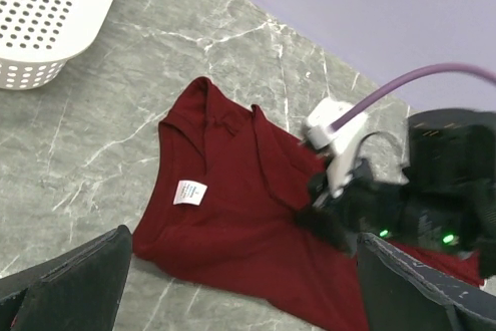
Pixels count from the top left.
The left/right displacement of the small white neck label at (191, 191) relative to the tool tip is 7.0 cm left.
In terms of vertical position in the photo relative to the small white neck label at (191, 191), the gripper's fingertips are further down.
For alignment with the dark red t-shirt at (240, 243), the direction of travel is left.
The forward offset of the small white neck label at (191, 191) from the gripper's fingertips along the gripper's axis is 19.6 cm.
